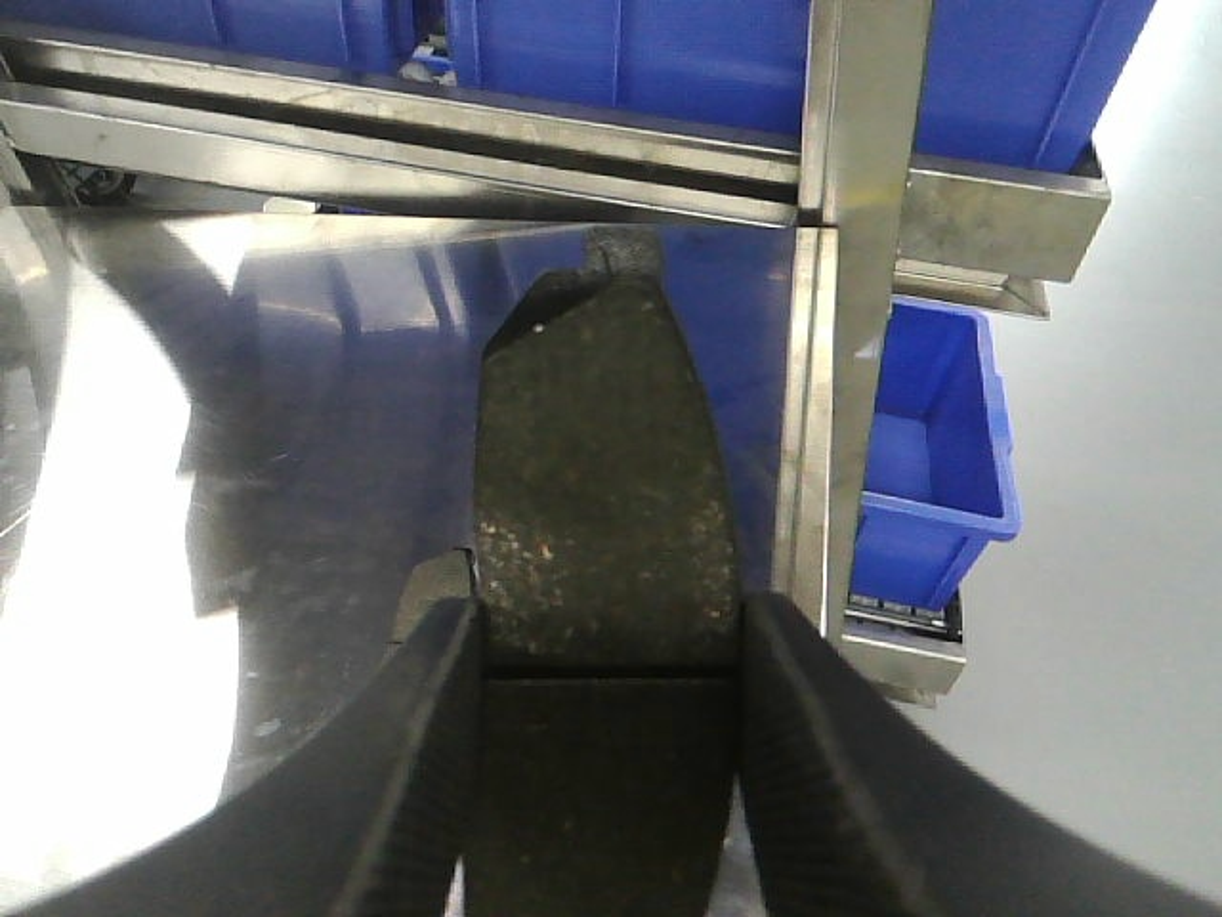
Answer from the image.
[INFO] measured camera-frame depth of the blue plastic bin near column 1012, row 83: 60.5 centimetres
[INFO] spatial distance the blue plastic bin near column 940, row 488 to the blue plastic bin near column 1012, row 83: 65.0 centimetres
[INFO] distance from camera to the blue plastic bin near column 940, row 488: 116.5 centimetres
